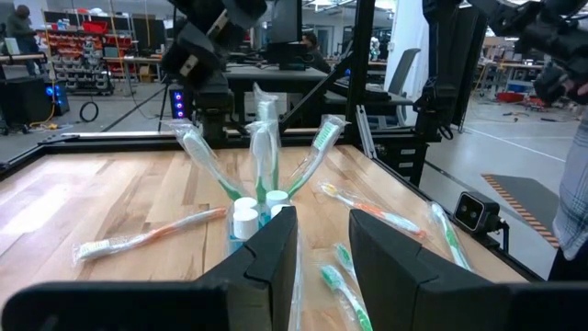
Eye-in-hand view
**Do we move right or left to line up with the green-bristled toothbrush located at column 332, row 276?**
Right, judging by the image.

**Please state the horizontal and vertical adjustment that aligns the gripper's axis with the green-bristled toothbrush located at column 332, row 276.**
Go 30 mm right and 176 mm down.

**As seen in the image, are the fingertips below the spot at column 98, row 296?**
No.

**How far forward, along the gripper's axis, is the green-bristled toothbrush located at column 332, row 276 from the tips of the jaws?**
181 mm.

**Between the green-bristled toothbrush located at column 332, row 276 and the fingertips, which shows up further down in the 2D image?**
The green-bristled toothbrush located at column 332, row 276 is further down in the 2D image.

